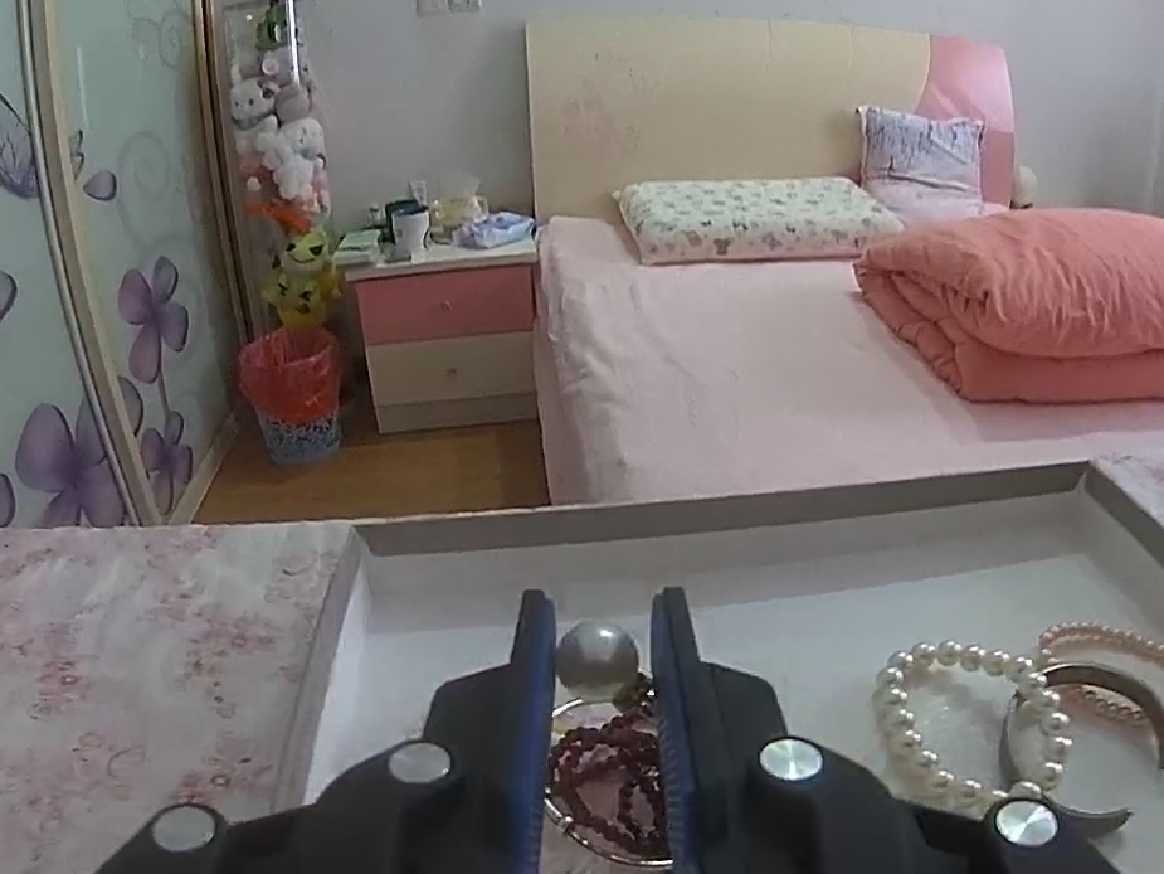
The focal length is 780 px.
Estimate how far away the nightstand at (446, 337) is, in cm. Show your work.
Real size ≈ 46.0 cm
Edge pixels: (438, 245), (455, 424)
Apparent size = √((455 - 438)² + (424 - 245)²) = 180 px
Depth = focal length × real size / apparent size = 780 × 46.0 / 180 = 199.3 cm
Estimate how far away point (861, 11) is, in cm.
195.3
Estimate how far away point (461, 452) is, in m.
1.881
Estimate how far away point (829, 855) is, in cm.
6.1
